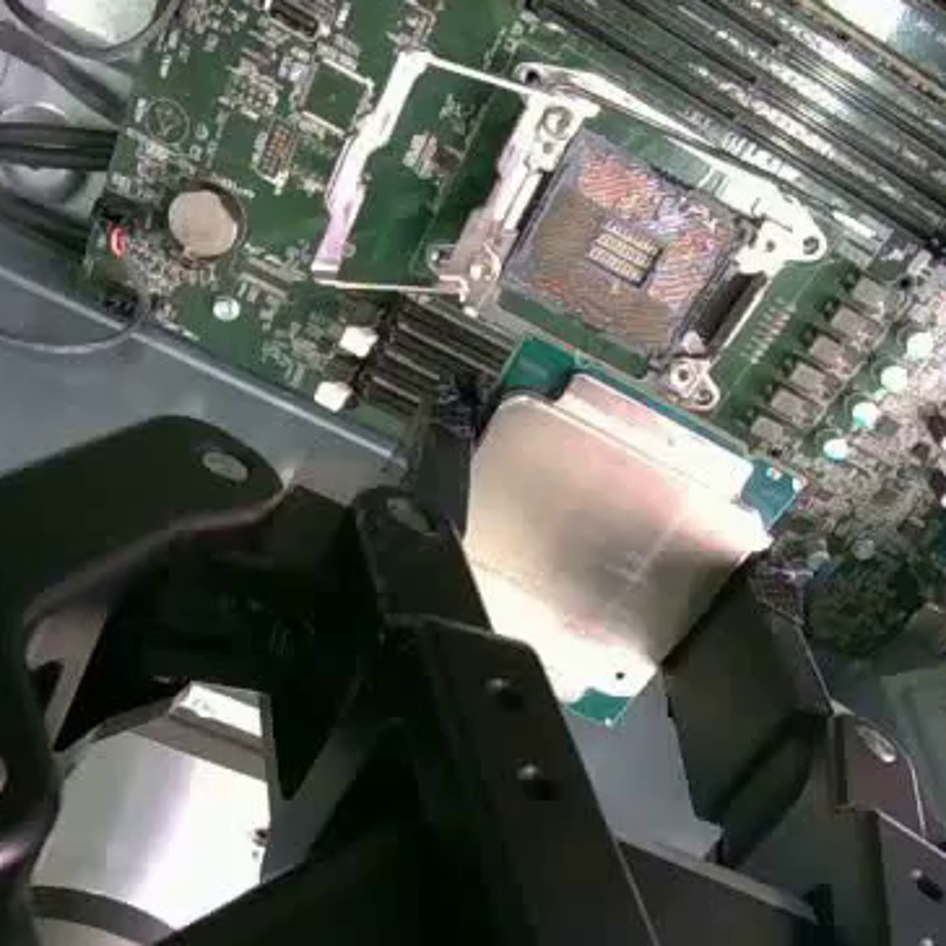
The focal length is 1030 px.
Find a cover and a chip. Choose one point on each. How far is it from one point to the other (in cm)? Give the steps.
Cover: pixel (354, 154), depth: about 23.8 cm
Chip: pixel (614, 526), depth: about 14.9 cm
Gap across the image: about 10.6 cm
Depth gap = 23.8 - 14.9 = 8.9 cm
Straight-line distance = sqrt(gap across the image^2 + depth gap^2) = sqrt(10.6^2 + 8.9^2) = 13.8 cm
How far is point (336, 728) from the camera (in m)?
0.10
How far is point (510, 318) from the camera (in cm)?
31.7
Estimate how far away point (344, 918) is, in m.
0.07
